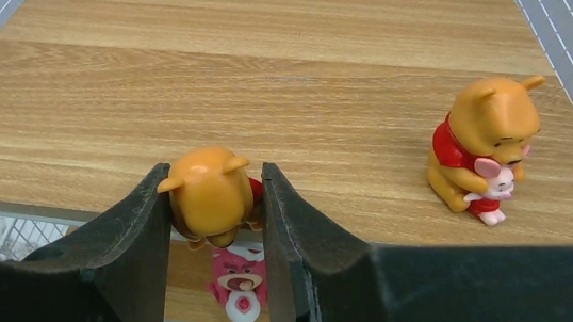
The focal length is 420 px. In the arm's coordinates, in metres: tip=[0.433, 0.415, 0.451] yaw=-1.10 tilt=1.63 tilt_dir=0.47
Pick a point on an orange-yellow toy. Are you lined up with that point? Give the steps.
Orange-yellow toy: at (214, 195)
Spot straight below the gripper: (234, 319)
Error right in the image ≈ 0.000 m
Error up in the image ≈ -0.019 m, ignoring height (the point only appears above the landing spot because of the viewpoint)
Image right, in the arm's axes = (cos(yaw), sin(yaw)) = (cos(-1.10), sin(-1.10)) = (0.454, -0.891)
Image up, in the arm's axes = (-sin(yaw), cos(yaw)) = (0.891, 0.454)
Move = error right · image right + error up · image up = 0.000 · (0.454, -0.891) + (-0.019) · (0.891, 0.454) = (-0.017, -0.009) m
New position = tip + move = (0.433, 0.415) + (-0.017, -0.009) = (0.416, 0.406) m
Distance to move = √((-0.017)² + (-0.009)²) = 0.019 m
Lined up (within 0.02 m)? 0.019 < 0.02, so yes
